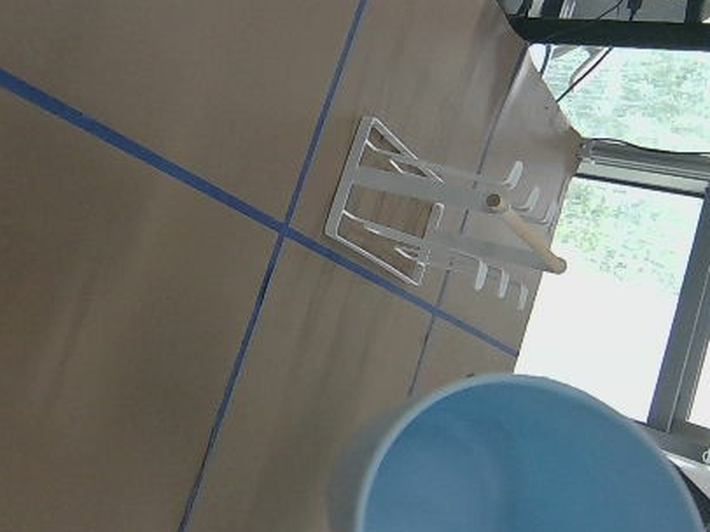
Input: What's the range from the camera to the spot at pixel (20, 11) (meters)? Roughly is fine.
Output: 0.48 m
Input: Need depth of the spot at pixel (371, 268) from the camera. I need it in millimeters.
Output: 939 mm
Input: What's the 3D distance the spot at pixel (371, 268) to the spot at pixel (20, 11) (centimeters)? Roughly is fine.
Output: 54 cm
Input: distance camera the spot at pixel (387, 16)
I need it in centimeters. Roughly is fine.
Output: 84 cm
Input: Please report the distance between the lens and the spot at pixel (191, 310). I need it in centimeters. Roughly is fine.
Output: 68 cm
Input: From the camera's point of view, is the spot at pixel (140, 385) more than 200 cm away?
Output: No
